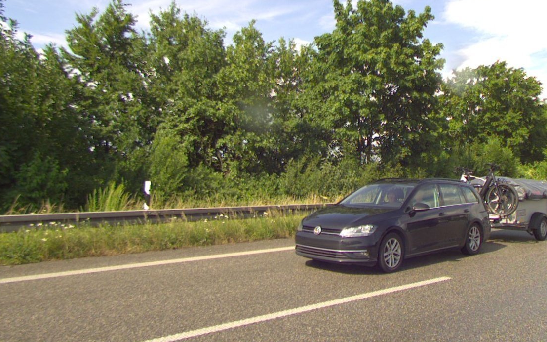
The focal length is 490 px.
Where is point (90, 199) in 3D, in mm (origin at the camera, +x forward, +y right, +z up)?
(11267, -4043, -609)

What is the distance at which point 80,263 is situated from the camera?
8.45 meters

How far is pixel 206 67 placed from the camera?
18.1 meters

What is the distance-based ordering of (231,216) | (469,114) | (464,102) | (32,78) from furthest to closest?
(469,114) → (464,102) → (32,78) → (231,216)

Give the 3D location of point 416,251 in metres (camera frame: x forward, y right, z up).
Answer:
(7.87, 2.35, -1.26)

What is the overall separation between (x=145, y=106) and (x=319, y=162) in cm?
726

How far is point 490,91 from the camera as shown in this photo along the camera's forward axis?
3381cm

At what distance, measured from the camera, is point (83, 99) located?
841 inches

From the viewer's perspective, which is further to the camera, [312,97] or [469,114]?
[469,114]

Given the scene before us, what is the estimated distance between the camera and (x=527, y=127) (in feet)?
105

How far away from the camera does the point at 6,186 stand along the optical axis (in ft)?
40.2

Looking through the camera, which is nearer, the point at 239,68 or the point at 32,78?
the point at 32,78

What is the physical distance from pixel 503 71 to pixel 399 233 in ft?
101

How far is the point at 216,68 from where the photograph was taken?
62.8ft

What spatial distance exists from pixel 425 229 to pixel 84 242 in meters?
6.18

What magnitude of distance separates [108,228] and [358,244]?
5.08m

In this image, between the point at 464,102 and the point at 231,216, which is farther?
the point at 464,102

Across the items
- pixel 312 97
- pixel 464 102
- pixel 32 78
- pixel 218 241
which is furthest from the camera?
pixel 464 102

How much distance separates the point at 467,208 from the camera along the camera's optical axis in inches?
351

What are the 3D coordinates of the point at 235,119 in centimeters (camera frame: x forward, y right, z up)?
(1906, -144, 191)

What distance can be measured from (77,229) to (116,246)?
75cm

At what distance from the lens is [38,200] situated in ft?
38.0

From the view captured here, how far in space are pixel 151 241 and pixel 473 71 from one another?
31.6 m
